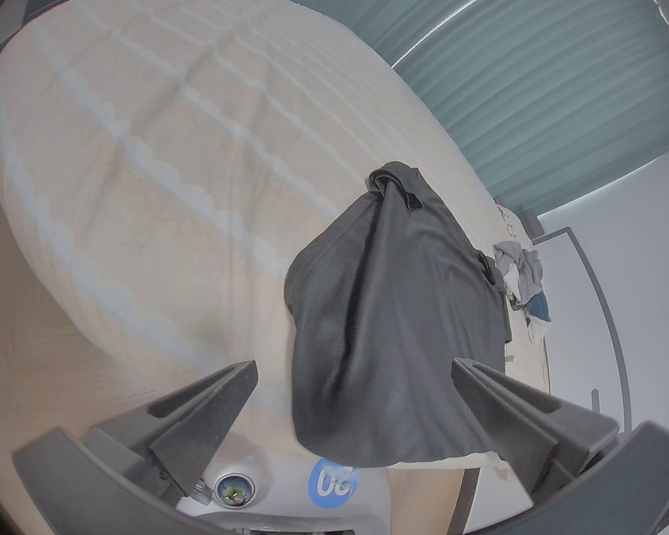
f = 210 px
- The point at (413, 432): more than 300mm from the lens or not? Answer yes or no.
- No.
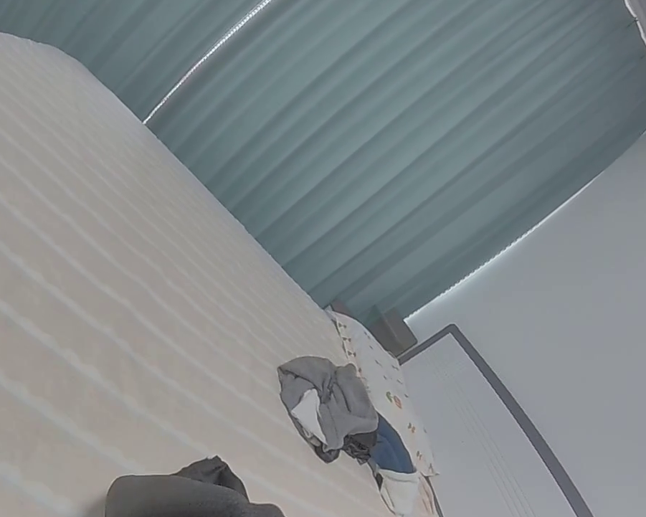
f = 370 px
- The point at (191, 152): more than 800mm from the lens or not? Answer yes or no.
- Yes.
